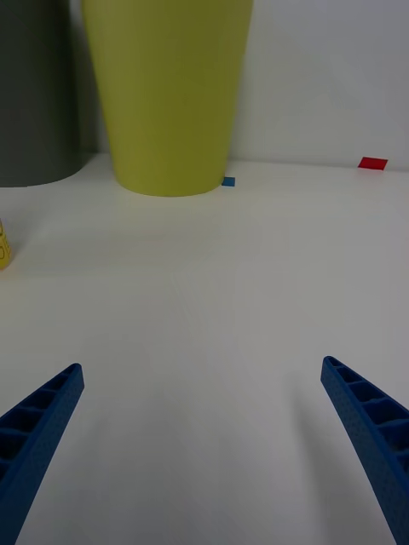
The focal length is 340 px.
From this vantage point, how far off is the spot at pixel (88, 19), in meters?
The camera is 0.343 meters from the spot at pixel (88, 19).

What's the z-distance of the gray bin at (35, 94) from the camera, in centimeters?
I'd estimate 39.3 centimeters.

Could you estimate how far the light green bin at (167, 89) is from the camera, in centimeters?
Close to 35.4 centimeters.

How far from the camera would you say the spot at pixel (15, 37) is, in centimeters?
Roughly 35.1 centimeters.

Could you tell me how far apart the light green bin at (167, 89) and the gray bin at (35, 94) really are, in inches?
That's roughly 6.5 inches.

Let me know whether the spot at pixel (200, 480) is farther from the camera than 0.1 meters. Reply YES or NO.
YES

